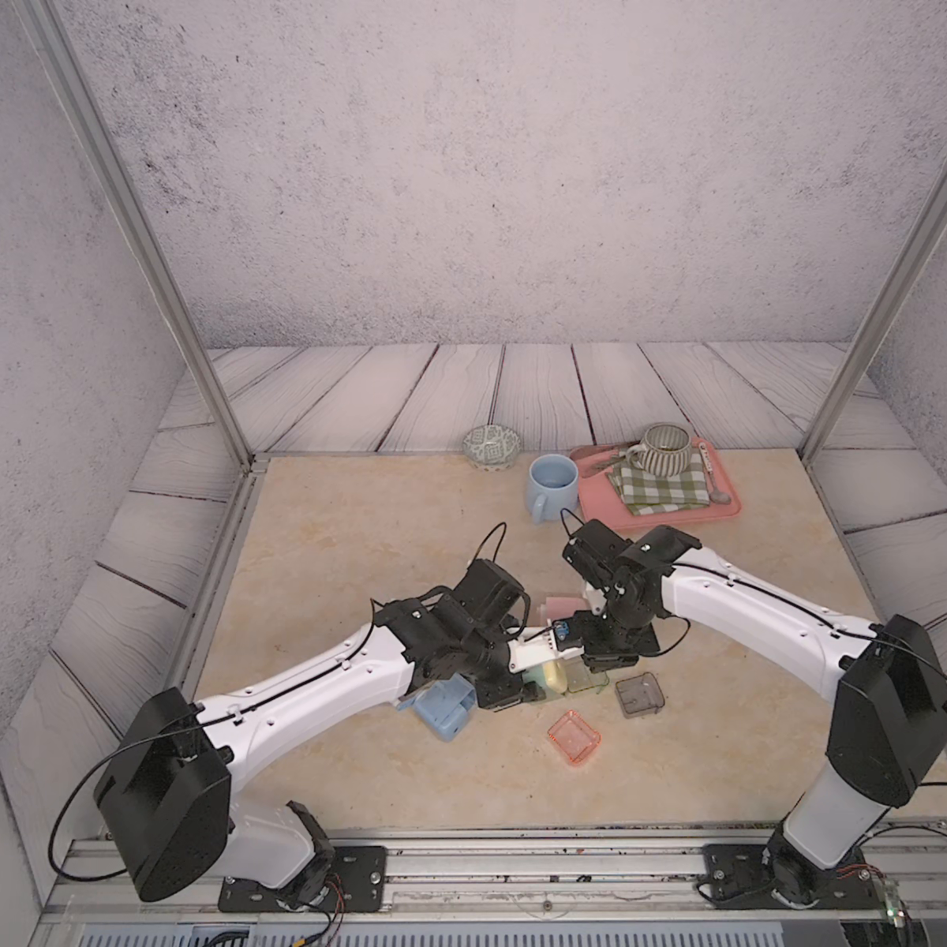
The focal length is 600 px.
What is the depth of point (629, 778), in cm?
83.0
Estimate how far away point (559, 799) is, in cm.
81.2
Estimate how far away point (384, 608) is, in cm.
60.8
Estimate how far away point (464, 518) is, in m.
1.135
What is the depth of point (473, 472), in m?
1.191
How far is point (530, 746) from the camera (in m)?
0.859
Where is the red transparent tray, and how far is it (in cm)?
(570, 732), 87.0 cm
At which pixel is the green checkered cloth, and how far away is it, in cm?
(641, 493), 114.7 cm
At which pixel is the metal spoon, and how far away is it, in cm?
(719, 499), 114.4 cm
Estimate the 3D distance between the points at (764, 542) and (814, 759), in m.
0.387
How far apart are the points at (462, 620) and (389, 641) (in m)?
0.092
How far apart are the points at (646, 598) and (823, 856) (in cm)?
31.8
